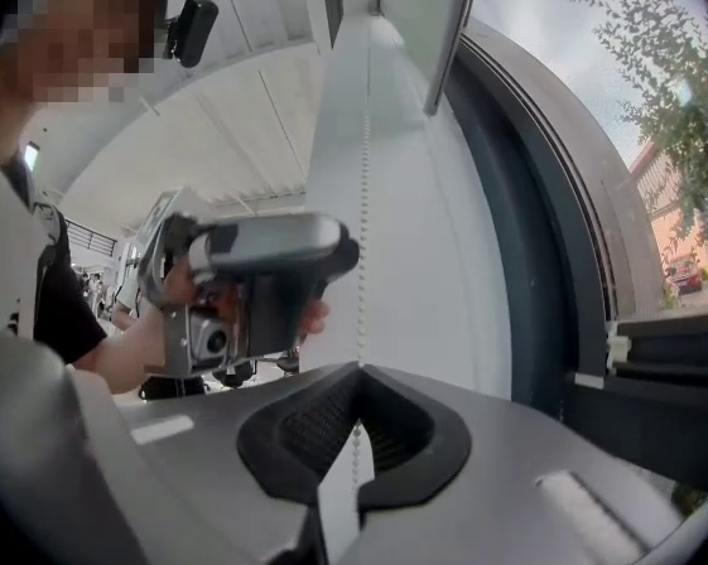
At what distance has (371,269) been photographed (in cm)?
19.5

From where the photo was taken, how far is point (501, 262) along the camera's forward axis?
18.8 centimetres

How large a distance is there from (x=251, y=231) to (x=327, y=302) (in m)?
0.113

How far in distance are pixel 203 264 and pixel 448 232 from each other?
8.94 inches

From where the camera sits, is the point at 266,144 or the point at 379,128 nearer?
the point at 379,128

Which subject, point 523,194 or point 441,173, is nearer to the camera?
point 523,194

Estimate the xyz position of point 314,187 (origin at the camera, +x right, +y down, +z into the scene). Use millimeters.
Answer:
(-49, -118, 218)

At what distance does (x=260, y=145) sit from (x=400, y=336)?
2367 millimetres

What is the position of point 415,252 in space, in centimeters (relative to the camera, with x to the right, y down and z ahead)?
(6.6, -3.2, 19.6)

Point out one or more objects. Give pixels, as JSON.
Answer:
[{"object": "chain", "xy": [365, 208]}]

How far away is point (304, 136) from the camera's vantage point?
160.5 centimetres

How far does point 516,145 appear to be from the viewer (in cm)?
16.6

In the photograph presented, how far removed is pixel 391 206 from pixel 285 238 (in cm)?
15.3

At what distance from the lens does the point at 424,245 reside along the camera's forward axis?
0.197 meters

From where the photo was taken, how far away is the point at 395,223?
20.3cm

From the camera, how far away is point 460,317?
0.181 metres

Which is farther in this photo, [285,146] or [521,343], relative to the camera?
[285,146]

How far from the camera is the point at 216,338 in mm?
115
